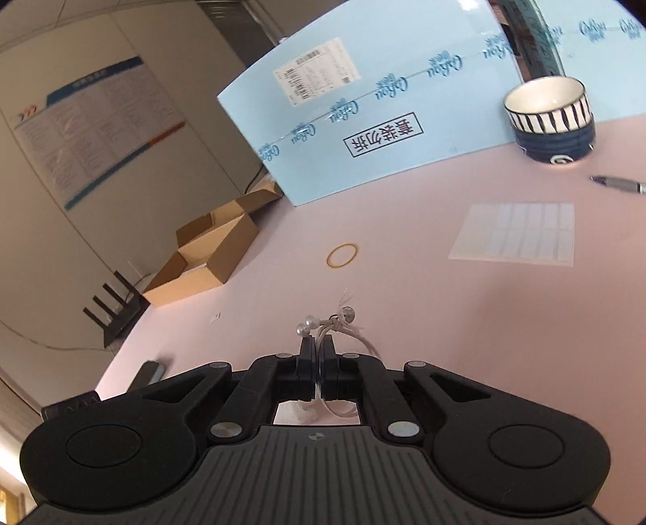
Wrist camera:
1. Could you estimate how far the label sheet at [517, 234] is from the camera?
approx. 22.7 cm
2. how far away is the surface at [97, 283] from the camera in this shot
approx. 135.9 cm
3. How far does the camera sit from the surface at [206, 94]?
approx. 217.6 cm
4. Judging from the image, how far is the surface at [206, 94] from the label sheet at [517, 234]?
approx. 268.6 cm
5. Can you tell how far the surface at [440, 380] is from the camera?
approx. 7.9 cm
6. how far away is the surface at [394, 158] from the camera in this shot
approx. 45.2 cm
